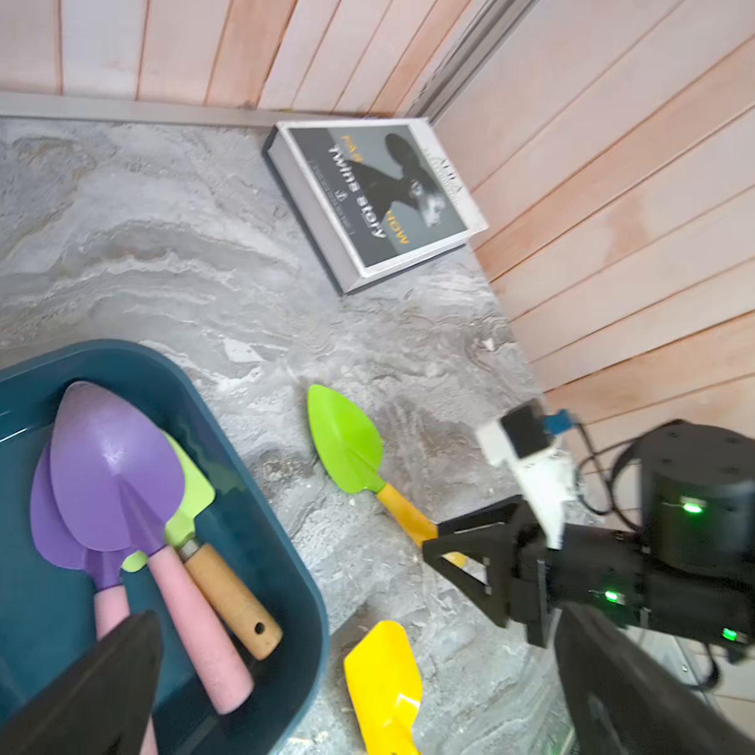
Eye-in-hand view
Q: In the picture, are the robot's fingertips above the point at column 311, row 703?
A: yes
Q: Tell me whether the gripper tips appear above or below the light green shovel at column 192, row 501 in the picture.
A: below
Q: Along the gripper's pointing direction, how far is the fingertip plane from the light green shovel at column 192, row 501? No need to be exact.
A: 7in
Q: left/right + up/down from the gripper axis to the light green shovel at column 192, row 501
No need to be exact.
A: 5in to the left; 5in down
